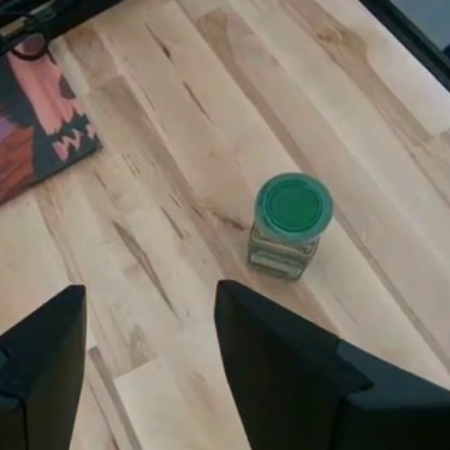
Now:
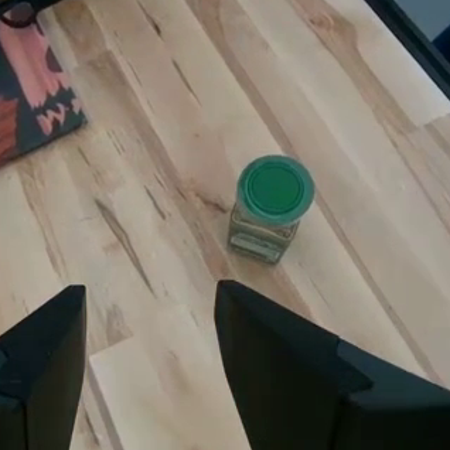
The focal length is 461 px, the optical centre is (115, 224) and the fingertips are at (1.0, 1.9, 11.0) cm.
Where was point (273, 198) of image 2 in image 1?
[293, 216]
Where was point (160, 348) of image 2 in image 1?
[185, 370]
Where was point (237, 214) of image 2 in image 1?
[256, 232]
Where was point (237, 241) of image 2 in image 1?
[257, 259]
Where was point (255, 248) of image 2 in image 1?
[276, 265]
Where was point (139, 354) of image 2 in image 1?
[163, 376]
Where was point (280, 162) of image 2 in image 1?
[297, 179]
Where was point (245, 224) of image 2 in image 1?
[265, 242]
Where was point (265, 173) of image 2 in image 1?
[283, 191]
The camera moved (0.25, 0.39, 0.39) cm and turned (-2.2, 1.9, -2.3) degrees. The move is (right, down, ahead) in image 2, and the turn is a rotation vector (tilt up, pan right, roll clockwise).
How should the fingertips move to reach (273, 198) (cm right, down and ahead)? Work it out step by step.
Same point in image 1: (293, 216)
Lens distortion: small
With the camera's turn undone = (293, 216) rotated by (2.2, -1.9, 2.3) degrees = (276, 205)
Shift in y = 205 - 198 = 7 px, too small to triangulate
Estimated depth ≈ 27.4 cm
Right of the camera = (x - centre x) × depth / focal length = (273 - 115) × 27.4 / 461 = 9.4 cm
Down from the camera = (y - centre y) × depth / focal length = (198 - 224) × 27.4 / 461 = -1.5 cm
Offset = (right, down, depth) - fingertips = (9.4, -1.5, 27.4) - (1.0, 1.9, 11.0) = (8.4, -3.4, 16.4) cm
Would closing now pinch that exact spot? no
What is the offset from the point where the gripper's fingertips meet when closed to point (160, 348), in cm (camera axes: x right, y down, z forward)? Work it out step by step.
Same point in image 1: (185, 370)
Lens distortion: small
With the camera's turn undone = (185, 370) rotated by (2.2, -1.9, 2.3) degrees = (163, 353)
Shift in y = 353 - 348 = 5 px, too small to triangulate
Estimated depth ≈ 36.2 cm
Right of the camera = (x - centre x) × depth / focal length = (160 - 115) × 36.2 / 461 = 3.5 cm
Down from the camera = (y - centre y) × depth / focal length = (348 - 224) × 36.2 / 461 = 9.7 cm
Offset = (right, down, depth) - fingertips = (3.5, 9.7, 36.2) - (1.0, 1.9, 11.0) = (2.5, 7.8, 25.2) cm
Would closing now pinch that exact spot? no
